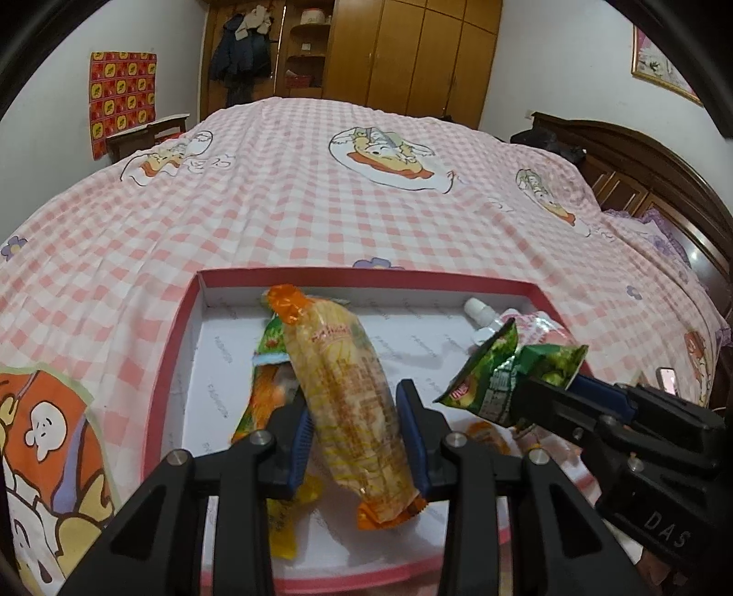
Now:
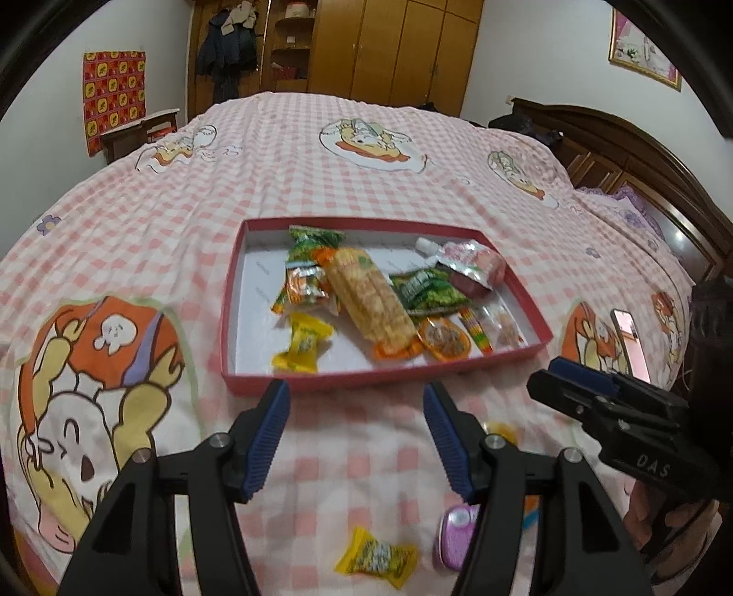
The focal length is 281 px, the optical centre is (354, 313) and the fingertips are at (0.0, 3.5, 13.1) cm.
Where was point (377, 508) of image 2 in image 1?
out of view
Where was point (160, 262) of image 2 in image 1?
[101, 321]
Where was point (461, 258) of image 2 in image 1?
[525, 337]
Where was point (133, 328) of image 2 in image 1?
[63, 425]
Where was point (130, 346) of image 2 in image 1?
[59, 453]
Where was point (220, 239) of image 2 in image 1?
[171, 295]
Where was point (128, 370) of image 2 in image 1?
[57, 491]
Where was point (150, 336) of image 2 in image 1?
[75, 448]
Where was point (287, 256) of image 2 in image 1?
[260, 332]
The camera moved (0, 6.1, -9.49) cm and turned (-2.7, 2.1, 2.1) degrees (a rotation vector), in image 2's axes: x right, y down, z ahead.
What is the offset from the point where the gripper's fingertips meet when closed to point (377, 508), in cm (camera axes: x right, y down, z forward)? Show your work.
In image 1: out of view, so can't triangulate
Estimated depth ~ 14.5 cm
Right of the camera ~ 1.4 cm
Down from the camera ~ 12.2 cm
Offset = (right, down, depth) - fingertips = (1.4, 12.2, 14.5) - (0.0, 3.5, 13.1) = (1.4, 8.7, 1.4) cm
Is that point where the fingertips would close? no
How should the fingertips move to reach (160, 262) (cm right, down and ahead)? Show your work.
In image 1: (101, 321)
Lens distortion: too large to triangulate
Estimated depth ~ 24.0 cm
Right of the camera ~ -20.4 cm
Down from the camera ~ -5.4 cm
Offset = (right, down, depth) - fingertips = (-20.4, -5.4, 24.0) - (0.0, 3.5, 13.1) = (-20.4, -8.9, 10.9) cm
Is that point where the fingertips would close? no
